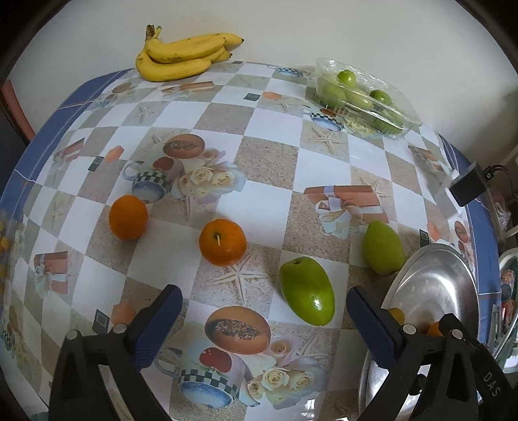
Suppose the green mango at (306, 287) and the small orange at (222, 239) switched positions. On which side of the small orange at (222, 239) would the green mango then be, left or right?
left

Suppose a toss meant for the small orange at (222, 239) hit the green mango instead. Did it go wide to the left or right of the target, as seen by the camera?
right

